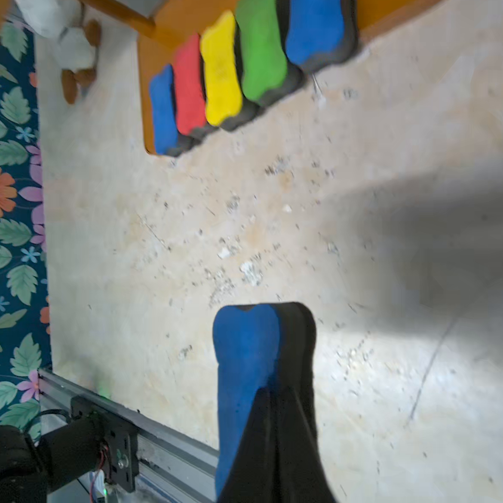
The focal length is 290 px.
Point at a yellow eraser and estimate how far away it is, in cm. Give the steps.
Pixel: (224, 93)
Opposite edges: (217, 21), (225, 119)
Size in pixels = √((225 - 217)² + (119 - 21)²) = 98 px
Physical size ≈ 6.8 cm
Distance = focal length · physical size / size in pixels = 290 · 6.8 / 98 = 20.1 cm
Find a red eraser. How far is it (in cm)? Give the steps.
Pixel: (186, 63)
Opposite edges: (185, 43), (192, 133)
Size in pixels = √((192 - 185)² + (133 - 43)²) = 90 px
Physical size ≈ 6.9 cm
Distance = focal length · physical size / size in pixels = 290 · 6.9 / 90 = 22.2 cm
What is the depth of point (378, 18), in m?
0.160
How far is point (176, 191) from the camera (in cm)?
29.4
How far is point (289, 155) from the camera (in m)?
0.207
